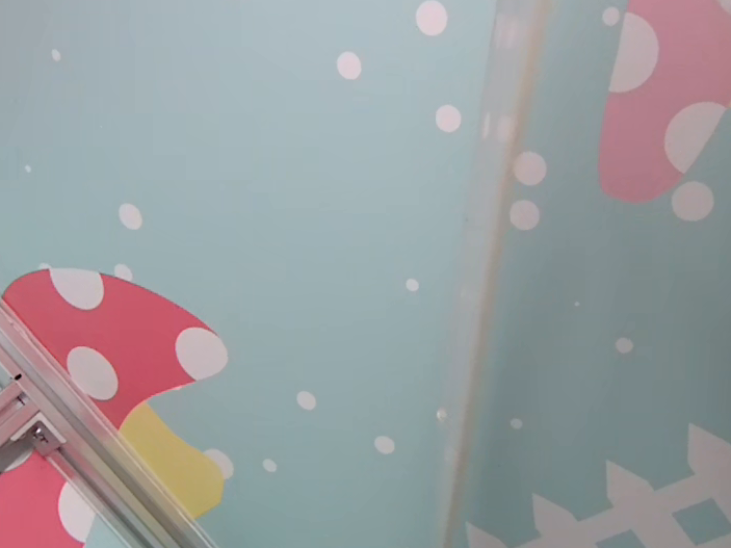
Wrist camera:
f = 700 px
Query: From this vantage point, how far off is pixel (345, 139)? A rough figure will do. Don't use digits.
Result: Forty-two centimetres.
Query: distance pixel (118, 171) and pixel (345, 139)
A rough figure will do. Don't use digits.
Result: Seventeen centimetres.
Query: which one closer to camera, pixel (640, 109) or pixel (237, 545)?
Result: Pixel (640, 109).
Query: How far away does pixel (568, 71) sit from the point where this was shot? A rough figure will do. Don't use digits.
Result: Thirty-six centimetres.
